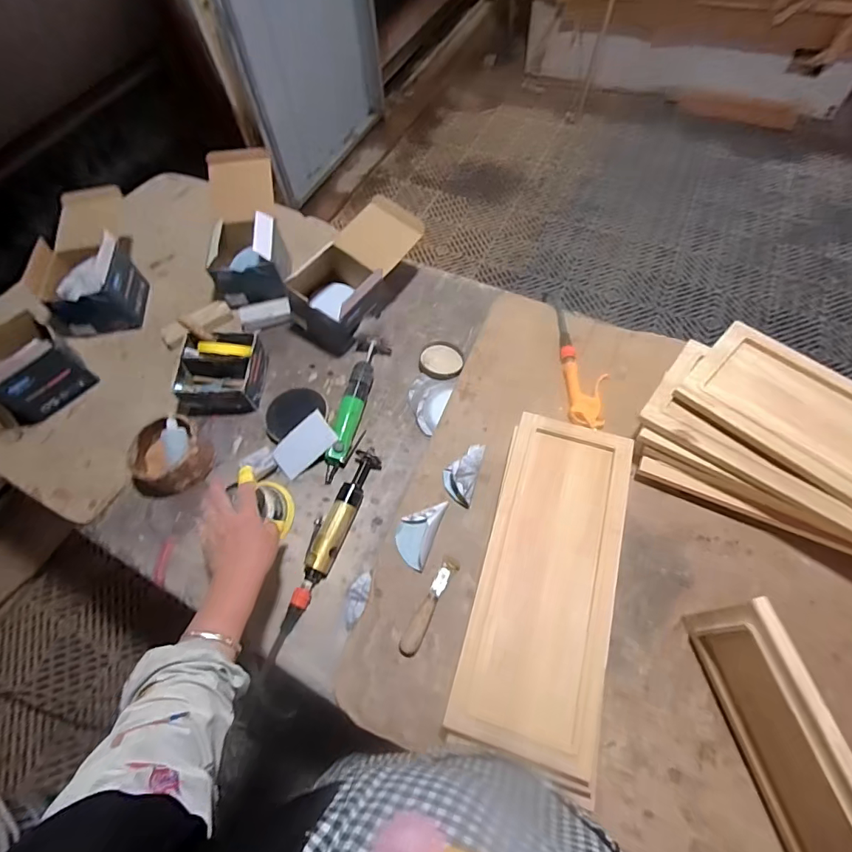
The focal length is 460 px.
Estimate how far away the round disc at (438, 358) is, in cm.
89.0
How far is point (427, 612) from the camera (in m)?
0.67
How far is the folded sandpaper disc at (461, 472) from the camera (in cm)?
75.9
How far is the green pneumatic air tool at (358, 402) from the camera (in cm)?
83.5
